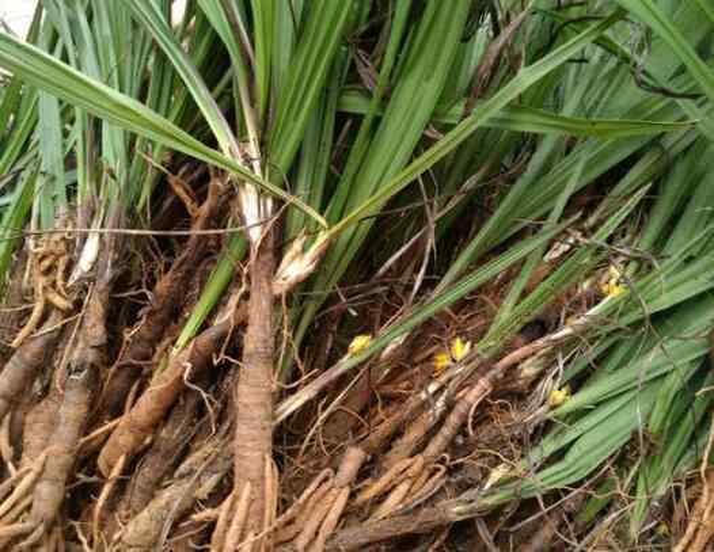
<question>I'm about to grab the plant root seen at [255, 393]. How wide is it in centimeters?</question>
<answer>About 1.3 cm.</answer>
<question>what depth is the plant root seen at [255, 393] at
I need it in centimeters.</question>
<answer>About 40.8 cm.</answer>
